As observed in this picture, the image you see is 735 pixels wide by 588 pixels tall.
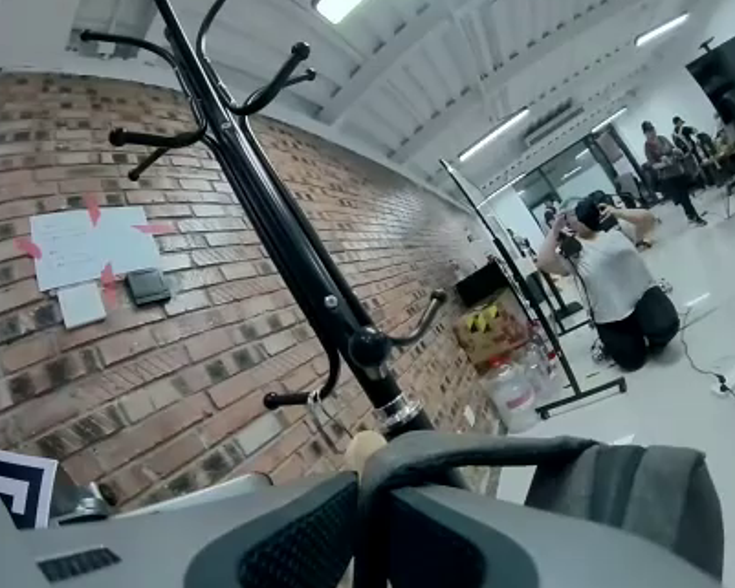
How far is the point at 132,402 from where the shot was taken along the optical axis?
41.5cm

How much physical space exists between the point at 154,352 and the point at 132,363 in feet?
0.173

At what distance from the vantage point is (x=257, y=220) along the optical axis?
28.7 centimetres

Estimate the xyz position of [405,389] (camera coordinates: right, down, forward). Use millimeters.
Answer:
(153, 377, 1047)

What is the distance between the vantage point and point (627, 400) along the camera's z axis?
1.130m

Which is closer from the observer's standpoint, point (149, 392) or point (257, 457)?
point (149, 392)

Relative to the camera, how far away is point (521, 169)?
147.93 inches

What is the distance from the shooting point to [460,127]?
3.126 meters

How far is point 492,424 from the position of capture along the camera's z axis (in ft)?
4.694

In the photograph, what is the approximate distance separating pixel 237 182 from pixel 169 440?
1.595 feet

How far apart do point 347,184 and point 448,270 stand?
3.621ft

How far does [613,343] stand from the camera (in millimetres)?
1361

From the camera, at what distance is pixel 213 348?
1.973 ft

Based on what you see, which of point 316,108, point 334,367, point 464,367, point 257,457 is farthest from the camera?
point 316,108

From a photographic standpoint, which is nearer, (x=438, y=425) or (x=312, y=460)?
(x=312, y=460)

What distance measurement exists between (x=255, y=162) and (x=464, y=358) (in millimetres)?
1625

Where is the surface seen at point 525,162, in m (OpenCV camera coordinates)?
(2.331, -2.053, 3.718)

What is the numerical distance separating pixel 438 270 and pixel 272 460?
184.5cm

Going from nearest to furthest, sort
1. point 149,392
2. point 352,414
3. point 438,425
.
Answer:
point 149,392 < point 352,414 < point 438,425

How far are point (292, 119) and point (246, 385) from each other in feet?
5.740

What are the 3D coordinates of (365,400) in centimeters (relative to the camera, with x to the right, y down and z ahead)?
(-0.8, 34.9, 86.5)

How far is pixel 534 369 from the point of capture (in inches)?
61.19

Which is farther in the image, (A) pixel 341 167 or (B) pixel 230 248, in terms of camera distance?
(A) pixel 341 167
